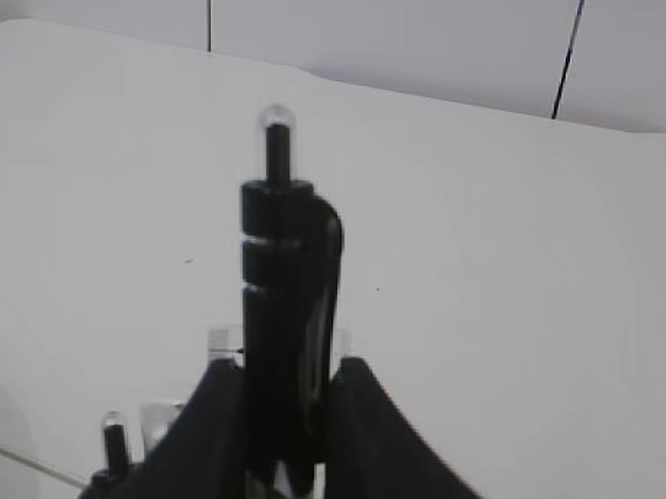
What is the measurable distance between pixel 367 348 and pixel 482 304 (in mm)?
87

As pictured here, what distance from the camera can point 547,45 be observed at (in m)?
0.73

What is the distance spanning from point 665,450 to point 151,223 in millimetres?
334

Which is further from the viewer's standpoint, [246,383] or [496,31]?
[496,31]

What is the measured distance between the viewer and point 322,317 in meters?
0.11

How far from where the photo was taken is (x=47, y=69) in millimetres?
773

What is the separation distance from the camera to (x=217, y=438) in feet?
0.29

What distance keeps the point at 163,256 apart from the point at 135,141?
0.20 meters

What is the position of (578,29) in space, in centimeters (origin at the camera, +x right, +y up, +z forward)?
(23.9, 21.6, 71.5)

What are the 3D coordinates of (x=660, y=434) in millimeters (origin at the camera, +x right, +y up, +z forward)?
(154, -87, 352)

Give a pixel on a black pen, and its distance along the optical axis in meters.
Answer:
(282, 272), 0.105 meters

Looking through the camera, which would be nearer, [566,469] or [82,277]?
[566,469]

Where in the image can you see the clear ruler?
(160, 422)

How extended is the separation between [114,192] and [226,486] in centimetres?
47.4

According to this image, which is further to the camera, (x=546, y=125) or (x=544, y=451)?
(x=546, y=125)

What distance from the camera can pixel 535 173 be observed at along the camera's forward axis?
0.62 m

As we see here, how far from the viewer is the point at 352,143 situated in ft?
2.13

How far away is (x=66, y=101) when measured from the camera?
691mm

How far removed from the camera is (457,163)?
0.62m
